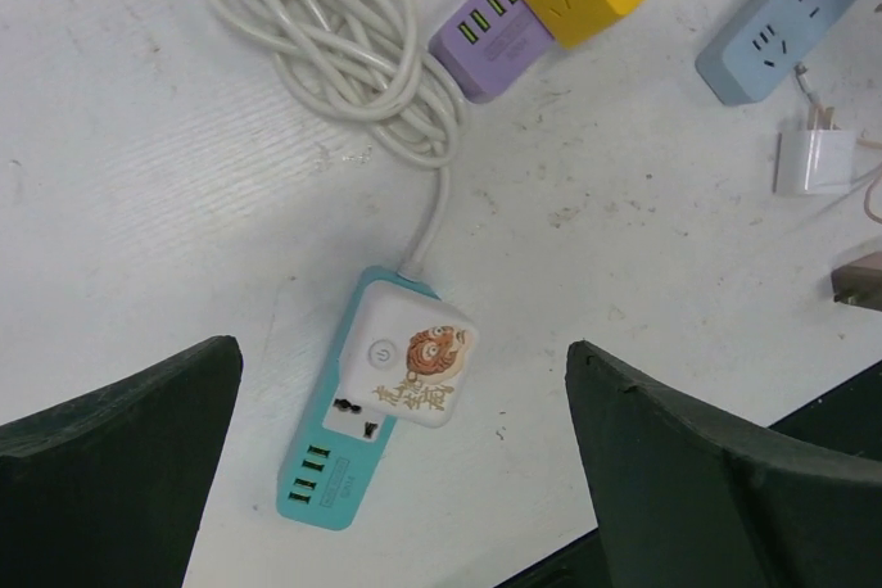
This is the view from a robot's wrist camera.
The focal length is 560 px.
Quick one: tapping the white adapter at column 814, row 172 to move it nearer the teal power strip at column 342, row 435. left or right side, as seen in the image? -> Right
If a laser pointer held at the teal power strip put its dot on the white adapter, in which direction across the image was it shining, left or right? -> Right
